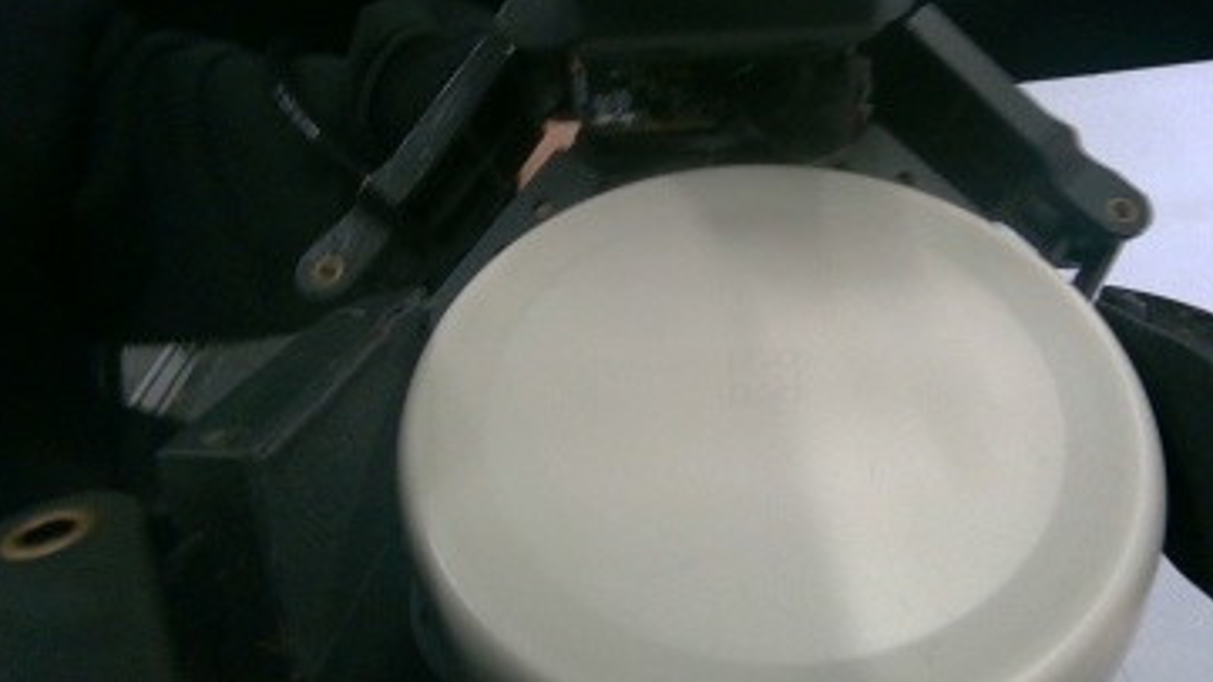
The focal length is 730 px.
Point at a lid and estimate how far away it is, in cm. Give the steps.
Pixel: (784, 465)
Edge pixels: (404, 424), (1150, 424)
Span in pixels = 1150 - 404 = 746 px
Actual span: about 7.2 cm
Depth = focal length * actual span / span in pixels = 730 * 7.2 / 746 = 7.0 cm
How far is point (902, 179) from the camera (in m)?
0.121
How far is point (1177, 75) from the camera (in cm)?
48.4
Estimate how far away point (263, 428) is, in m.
0.061
